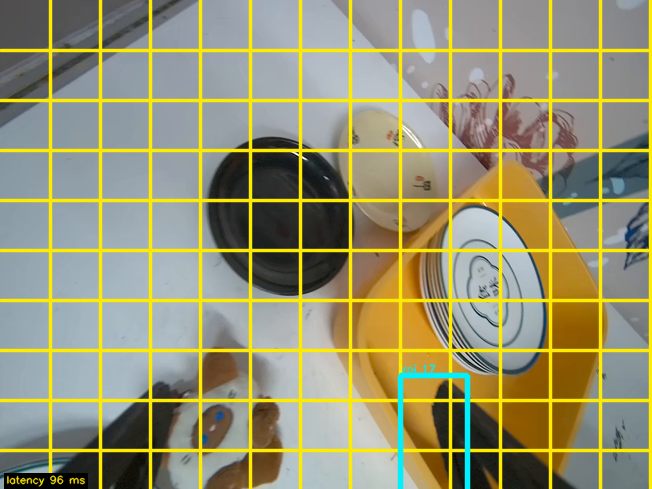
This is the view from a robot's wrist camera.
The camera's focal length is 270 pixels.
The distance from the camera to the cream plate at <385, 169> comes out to 36.3 centimeters.
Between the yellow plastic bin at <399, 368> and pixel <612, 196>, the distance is 42.1 centimeters.
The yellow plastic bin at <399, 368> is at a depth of 30.4 centimeters.
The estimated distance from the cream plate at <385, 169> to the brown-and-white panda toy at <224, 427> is 30.9 centimeters.
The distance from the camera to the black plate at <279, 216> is 27.6 centimeters.
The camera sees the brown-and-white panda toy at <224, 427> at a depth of 18.7 centimeters.
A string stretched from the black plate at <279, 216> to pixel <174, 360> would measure 15.0 centimeters.
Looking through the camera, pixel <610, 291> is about 57.2 centimeters away.
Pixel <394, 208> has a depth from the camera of 35.3 centimeters.
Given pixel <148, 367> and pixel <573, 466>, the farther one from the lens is pixel <573, 466>.
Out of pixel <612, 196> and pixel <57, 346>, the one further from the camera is pixel <612, 196>.
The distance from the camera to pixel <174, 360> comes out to 20.9 centimeters.
